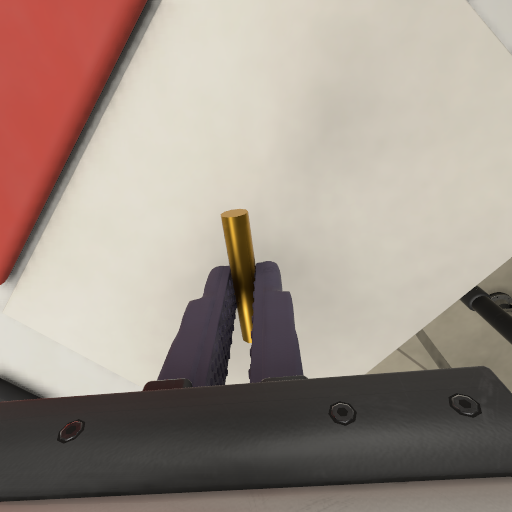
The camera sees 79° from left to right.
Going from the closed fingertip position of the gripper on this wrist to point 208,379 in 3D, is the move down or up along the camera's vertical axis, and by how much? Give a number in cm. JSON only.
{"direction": "down", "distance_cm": 2.2}

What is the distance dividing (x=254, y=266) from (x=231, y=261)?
11mm

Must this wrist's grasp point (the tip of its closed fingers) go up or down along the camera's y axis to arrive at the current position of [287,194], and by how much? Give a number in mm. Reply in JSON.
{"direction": "up", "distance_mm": 54}

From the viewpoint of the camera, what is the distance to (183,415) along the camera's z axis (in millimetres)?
58

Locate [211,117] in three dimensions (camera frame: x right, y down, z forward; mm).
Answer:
(-27, -85, 191)

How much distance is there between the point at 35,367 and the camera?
0.934 feet

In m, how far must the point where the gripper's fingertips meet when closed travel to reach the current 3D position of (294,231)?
0.081

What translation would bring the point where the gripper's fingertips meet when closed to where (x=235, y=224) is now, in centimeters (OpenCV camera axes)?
(-0.4, -2.6, -2.4)

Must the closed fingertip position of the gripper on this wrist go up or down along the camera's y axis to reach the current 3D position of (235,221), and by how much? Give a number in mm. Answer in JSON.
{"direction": "up", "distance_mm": 27}

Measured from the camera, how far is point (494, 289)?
42.25 inches

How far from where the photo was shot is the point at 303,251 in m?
0.227

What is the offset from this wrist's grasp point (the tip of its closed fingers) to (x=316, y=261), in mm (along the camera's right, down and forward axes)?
(49, -8, 78)

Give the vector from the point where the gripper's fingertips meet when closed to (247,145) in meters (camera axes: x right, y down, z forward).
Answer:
(-0.001, -0.083, 0.046)

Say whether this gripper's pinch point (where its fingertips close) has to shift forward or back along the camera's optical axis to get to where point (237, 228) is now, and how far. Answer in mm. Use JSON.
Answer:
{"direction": "back", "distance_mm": 23}

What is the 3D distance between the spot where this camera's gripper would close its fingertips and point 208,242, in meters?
0.083

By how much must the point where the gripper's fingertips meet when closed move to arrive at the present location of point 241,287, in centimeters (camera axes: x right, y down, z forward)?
(-0.2, 0.2, -1.2)

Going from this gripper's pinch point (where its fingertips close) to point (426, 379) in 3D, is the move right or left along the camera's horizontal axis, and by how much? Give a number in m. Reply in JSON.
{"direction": "right", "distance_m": 0.037}

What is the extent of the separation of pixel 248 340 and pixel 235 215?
0.208 ft

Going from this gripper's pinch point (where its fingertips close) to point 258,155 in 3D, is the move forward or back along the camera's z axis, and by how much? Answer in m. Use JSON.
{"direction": "forward", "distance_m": 0.048}
